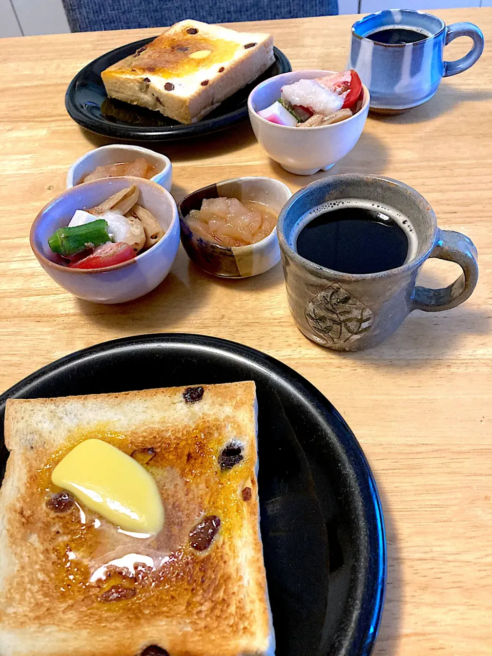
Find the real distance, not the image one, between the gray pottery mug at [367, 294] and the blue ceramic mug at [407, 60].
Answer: About 25.6 cm
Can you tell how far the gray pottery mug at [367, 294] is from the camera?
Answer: About 38.5 cm
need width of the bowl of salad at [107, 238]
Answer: About 9.6 cm
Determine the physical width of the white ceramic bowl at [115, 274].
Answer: About 9.5 cm
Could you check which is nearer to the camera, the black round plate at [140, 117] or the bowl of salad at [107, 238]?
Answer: The bowl of salad
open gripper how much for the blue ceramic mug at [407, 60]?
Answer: About 7.9 cm
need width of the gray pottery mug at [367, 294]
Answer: About 9.7 cm
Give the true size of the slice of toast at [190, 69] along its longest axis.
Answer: About 15.2 cm
